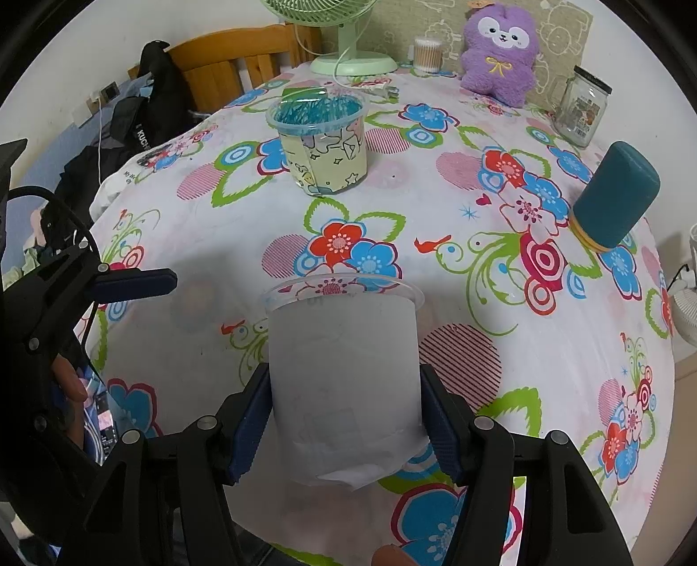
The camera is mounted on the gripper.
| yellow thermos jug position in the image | Can't see any yellow thermos jug |
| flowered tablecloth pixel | x=436, y=174 |
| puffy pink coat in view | No |
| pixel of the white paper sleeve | x=345, y=374 |
